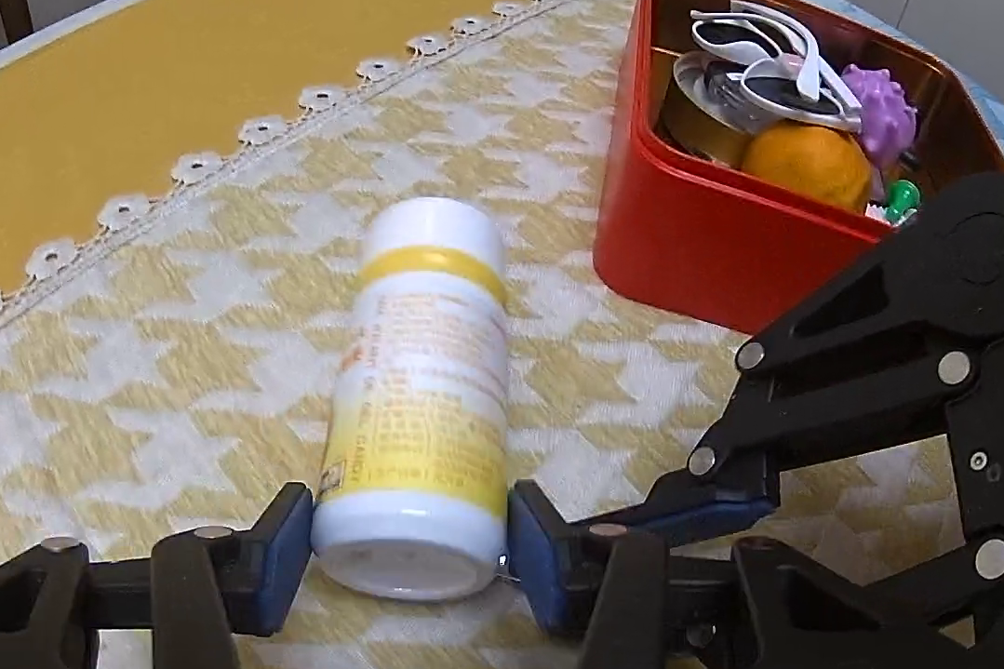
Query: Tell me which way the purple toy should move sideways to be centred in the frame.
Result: Left.
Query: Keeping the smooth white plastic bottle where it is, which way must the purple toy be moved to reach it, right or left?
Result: Left.
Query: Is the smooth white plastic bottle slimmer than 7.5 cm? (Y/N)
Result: Y.
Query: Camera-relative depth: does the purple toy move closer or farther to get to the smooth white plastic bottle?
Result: Closer.
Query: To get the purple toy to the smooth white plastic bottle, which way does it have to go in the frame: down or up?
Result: Down.
